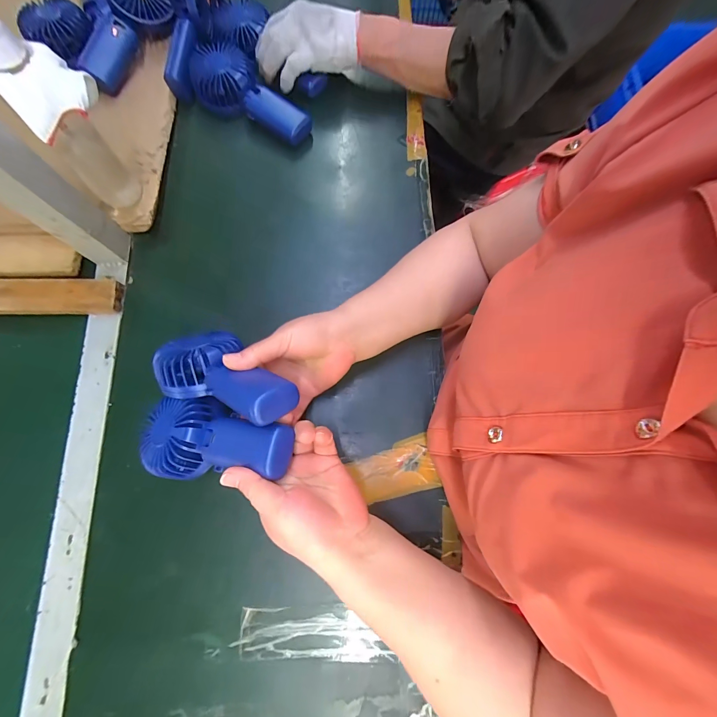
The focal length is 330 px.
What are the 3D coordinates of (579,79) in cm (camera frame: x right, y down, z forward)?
(35.2, -44.3, 51.7)

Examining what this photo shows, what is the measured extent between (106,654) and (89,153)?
0.518 m

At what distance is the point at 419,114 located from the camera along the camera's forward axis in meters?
0.480

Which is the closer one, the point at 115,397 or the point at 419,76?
the point at 115,397

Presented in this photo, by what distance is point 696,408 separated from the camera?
14.9 cm

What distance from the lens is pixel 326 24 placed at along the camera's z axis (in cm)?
41.6

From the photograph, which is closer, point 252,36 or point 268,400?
point 268,400

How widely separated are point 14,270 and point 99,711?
506mm

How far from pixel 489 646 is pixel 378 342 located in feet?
0.847

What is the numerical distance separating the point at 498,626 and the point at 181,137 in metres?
0.682

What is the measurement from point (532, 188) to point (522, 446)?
0.702ft

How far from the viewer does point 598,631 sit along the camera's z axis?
159 millimetres

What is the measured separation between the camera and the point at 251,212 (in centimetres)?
47.6

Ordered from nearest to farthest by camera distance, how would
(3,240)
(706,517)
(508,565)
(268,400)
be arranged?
(706,517) < (508,565) < (268,400) < (3,240)

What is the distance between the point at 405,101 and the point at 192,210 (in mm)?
368

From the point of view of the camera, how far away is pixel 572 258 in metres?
0.214

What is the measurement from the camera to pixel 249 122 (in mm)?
467

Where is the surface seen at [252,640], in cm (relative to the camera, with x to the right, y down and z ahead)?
(-10.6, 28.4, 32.7)

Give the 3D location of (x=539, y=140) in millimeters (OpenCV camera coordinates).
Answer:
(360, -433, 647)

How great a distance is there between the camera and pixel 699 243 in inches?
6.19

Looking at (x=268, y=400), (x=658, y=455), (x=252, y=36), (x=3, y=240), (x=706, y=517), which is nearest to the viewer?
(x=706, y=517)

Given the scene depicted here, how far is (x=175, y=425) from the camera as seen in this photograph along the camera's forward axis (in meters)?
0.308

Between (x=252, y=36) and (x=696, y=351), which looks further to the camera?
(x=252, y=36)
